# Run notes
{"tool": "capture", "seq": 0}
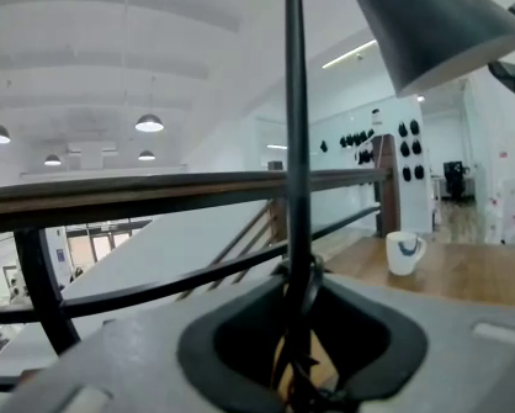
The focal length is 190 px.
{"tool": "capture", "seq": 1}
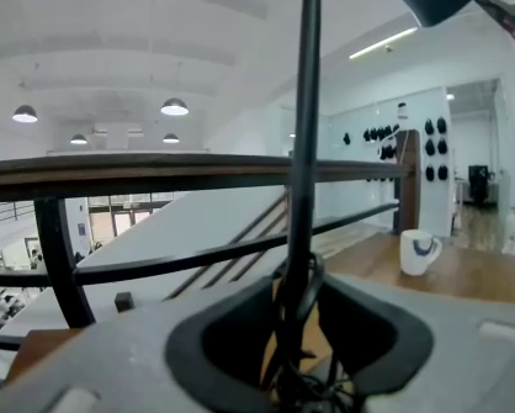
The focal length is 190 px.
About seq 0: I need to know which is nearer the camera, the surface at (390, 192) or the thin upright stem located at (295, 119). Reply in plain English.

The nearer one is the thin upright stem located at (295, 119).

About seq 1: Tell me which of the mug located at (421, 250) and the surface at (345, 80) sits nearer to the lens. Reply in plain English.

Looks like the mug located at (421, 250).

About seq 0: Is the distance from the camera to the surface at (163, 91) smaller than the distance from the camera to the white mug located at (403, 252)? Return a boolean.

false

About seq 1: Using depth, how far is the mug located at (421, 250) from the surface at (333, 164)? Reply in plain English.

About 0.40 m, straight-line.

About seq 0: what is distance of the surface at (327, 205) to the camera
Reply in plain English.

It's 4.20 m away.

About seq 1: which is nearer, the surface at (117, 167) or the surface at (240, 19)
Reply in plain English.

The surface at (117, 167) is nearer the lens.

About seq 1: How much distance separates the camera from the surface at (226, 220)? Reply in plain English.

I'd say 2.17 m.

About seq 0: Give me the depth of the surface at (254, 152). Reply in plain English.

I'd say 3.66 m.

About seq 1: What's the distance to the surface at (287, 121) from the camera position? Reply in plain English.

Roughly 4.19 m from the viewpoint.

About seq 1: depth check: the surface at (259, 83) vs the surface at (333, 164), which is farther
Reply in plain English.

The surface at (259, 83), it's more distant.

